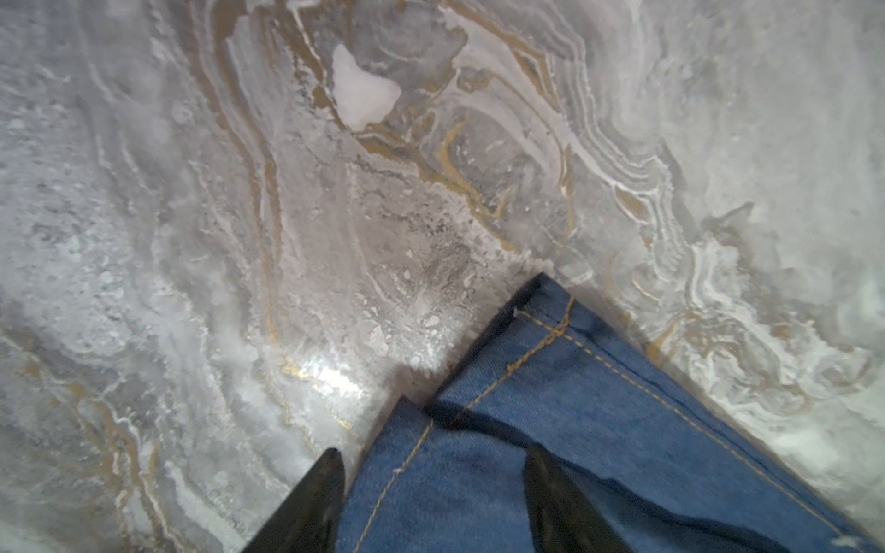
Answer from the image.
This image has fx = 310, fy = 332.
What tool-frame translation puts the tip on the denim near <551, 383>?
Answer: Right by 1.8 inches, then up by 0.0 inches, then forward by 1.1 inches.
